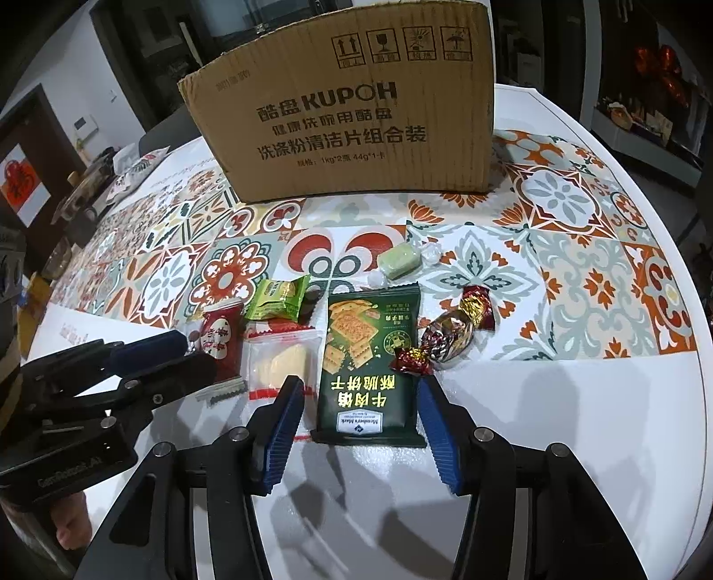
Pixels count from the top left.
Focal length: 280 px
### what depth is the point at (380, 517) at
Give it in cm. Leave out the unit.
10.0

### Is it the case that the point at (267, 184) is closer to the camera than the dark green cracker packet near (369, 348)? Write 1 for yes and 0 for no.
0

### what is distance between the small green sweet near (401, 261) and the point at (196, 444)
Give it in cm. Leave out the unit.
17.3

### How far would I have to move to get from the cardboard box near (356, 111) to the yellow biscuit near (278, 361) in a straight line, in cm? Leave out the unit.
16.7

